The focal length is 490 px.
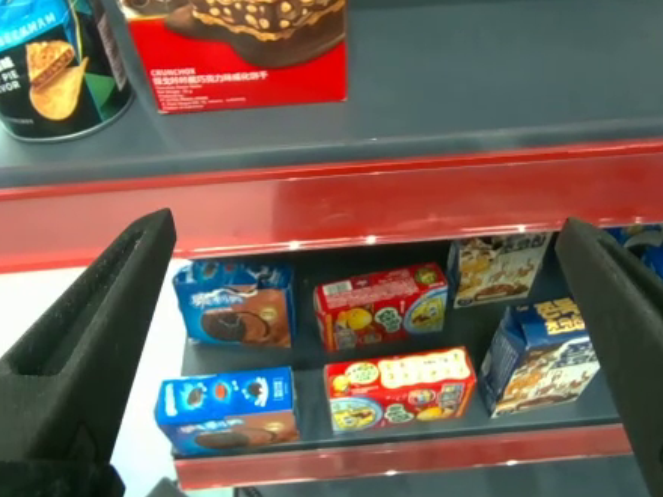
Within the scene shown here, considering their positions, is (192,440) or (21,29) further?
(192,440)

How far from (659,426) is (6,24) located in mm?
250

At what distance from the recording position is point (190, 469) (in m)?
0.494

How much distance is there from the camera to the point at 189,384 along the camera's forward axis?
460 millimetres

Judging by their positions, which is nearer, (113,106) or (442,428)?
(113,106)

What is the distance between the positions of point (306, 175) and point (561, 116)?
0.127m

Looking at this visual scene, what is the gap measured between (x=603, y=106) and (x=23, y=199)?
0.274 meters

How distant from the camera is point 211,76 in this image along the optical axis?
9.16 inches

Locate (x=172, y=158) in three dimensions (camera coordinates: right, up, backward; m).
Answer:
(-0.071, 0.040, -0.221)

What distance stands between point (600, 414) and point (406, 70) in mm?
434

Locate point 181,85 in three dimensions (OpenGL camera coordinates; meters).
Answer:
(-0.071, 0.078, -0.234)

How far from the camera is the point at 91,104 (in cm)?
23.0

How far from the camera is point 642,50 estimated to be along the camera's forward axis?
27.4cm

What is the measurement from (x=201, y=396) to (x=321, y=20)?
13.94 inches

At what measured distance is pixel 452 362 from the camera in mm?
470

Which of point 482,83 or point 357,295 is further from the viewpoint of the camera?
point 357,295

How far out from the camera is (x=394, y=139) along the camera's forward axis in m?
0.227

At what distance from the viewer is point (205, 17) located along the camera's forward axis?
213 mm

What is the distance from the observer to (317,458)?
49.9 cm

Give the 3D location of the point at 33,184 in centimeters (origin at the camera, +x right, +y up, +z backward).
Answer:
(-13.5, 2.9, -22.1)

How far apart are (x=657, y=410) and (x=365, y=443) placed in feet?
1.449
